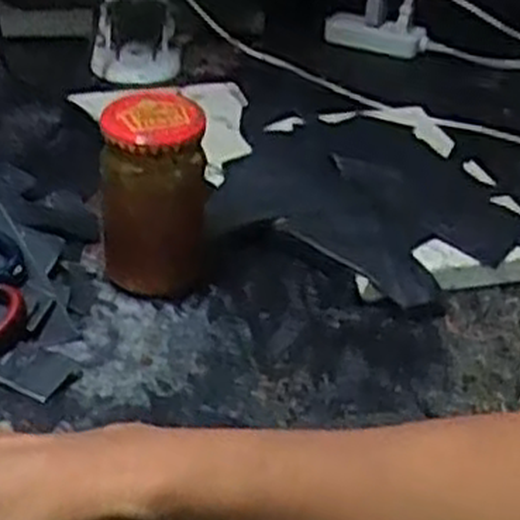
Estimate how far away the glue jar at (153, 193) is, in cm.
53.1
